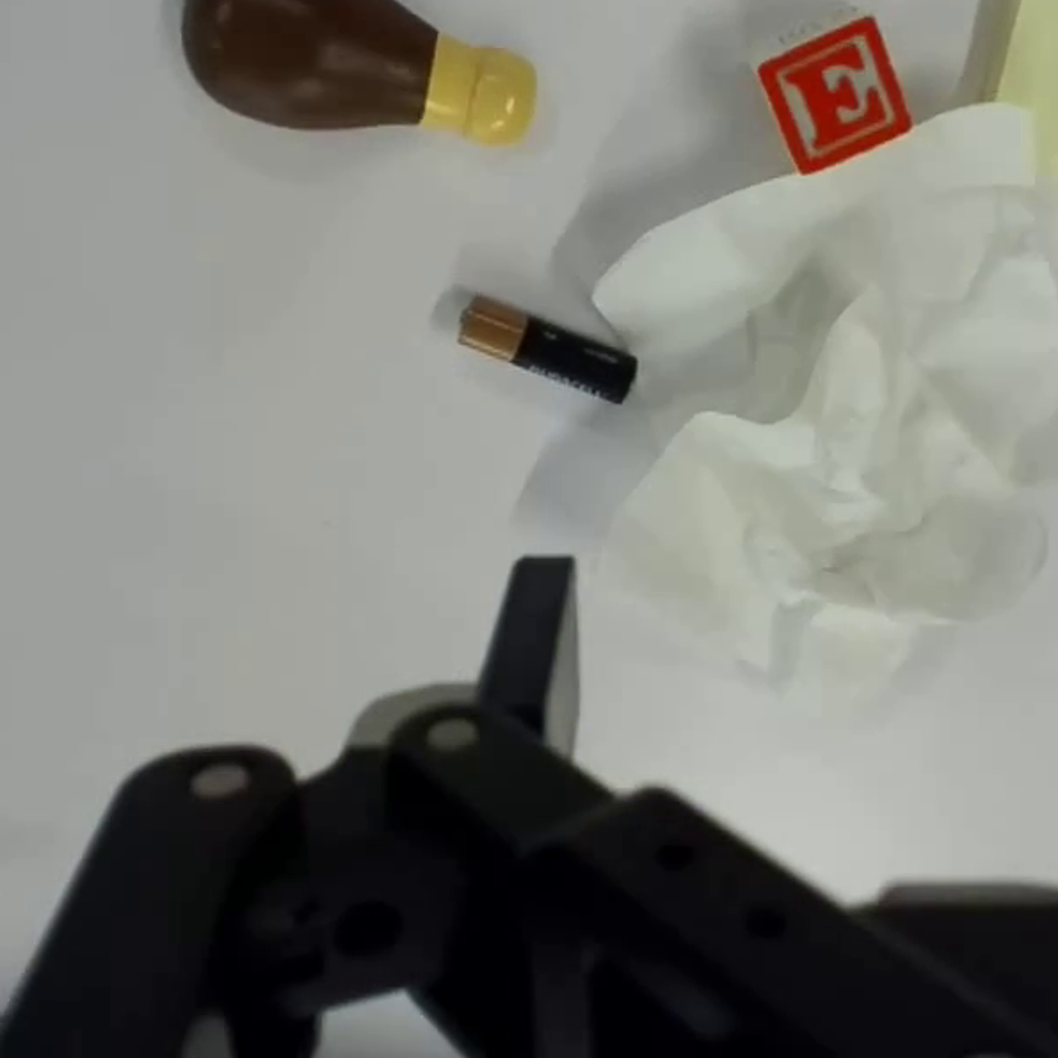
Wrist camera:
Prompt: If you numbered the letter block at (834, 96) and the battery at (548, 351) from right to left, which would get number 1: the battery at (548, 351) or the letter block at (834, 96)?
Response: The letter block.

Prompt: If the photo were rotated 90 degrees clockwise, which would be further left: the battery at (548, 351) or the letter block at (834, 96)?
Response: The battery.

Prompt: Is this statement false or true: the tissue is larger than the letter block at (834, 96) in real life?
Response: True.

Prompt: Suppose I mirror this picture across its vertical axis. Would the tissue then appear on the left or right?
Response: Left.

Prompt: If the screen darkens row by row starting at the top, which of the letter block at (834, 96) or the battery at (548, 351) goes dark first?
Response: The letter block.

Prompt: Suppose the letter block at (834, 96) gets flicked horizontally so it crosses the whole picture before leaving. Does it go left or right?
Response: Left.

